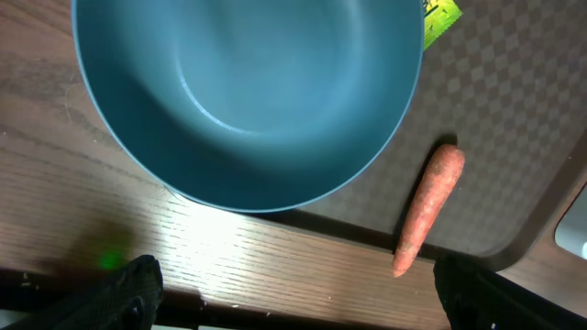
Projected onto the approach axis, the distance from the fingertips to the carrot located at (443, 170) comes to six inches.
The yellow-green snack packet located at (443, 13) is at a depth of nine inches.
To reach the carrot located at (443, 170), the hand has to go right.
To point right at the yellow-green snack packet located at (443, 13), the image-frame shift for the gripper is up.
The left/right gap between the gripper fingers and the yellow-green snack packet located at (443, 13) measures four inches to the right.
